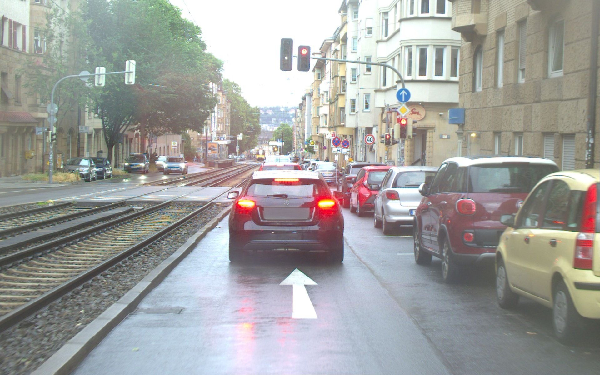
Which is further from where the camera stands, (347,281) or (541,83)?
(541,83)

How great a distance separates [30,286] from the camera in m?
13.8

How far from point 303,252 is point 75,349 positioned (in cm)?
777

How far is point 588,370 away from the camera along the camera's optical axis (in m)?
8.27

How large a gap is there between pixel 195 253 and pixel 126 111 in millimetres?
62478

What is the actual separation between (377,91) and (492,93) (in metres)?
43.1

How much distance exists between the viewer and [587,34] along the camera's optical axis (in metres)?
24.5

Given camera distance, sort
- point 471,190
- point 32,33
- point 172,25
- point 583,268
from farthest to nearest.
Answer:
point 172,25 > point 32,33 > point 471,190 > point 583,268

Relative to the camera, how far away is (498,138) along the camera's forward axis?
3453 centimetres

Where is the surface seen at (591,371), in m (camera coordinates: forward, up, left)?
(8.71, -1.52, -2.39)

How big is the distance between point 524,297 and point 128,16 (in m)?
70.5

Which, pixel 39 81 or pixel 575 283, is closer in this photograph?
pixel 575 283

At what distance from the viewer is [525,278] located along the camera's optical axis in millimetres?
10682

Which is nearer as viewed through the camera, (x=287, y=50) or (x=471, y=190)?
(x=471, y=190)

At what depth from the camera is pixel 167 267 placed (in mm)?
15186

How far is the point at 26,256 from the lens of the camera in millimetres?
16086

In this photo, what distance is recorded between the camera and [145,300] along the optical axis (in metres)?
11.7

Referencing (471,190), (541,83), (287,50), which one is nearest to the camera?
(471,190)

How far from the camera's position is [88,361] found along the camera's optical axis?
8145mm

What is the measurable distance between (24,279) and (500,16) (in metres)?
23.9

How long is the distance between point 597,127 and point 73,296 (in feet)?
48.2

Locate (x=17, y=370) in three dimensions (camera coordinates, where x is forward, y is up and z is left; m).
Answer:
(7.77, -1.35, 2.03)

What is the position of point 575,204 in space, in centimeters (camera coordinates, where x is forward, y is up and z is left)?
(896, -18, -232)
